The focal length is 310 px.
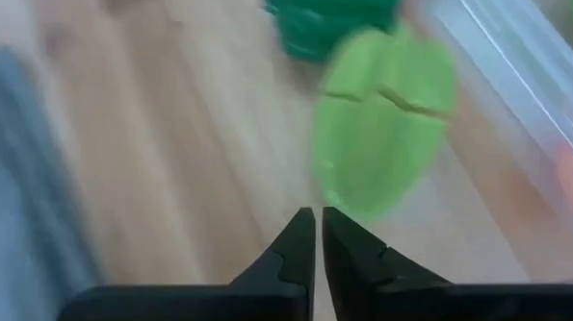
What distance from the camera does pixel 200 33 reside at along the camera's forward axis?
177mm

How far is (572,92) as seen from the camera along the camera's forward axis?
0.14 m

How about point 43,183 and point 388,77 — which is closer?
point 388,77

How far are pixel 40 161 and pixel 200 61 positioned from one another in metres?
0.10

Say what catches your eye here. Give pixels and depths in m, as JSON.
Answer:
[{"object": "tupperware", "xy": [518, 96], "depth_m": 0.145}]

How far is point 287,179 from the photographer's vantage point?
15.3 cm

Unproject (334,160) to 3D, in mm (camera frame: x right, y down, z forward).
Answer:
(19, 0, 123)

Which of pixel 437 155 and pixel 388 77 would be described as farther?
pixel 437 155

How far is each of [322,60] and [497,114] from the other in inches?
3.39

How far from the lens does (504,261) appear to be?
13.3cm

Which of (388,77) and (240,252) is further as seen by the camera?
(240,252)

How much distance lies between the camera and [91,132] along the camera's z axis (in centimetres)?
17.5

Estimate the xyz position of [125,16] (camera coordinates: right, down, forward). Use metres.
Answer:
(-0.096, -0.086, 0.187)

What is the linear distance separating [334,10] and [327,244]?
10.0 centimetres

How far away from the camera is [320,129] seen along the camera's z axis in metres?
0.12

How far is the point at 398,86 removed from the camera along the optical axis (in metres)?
0.12

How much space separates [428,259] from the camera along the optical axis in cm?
13.7

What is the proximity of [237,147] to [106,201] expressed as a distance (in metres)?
0.08
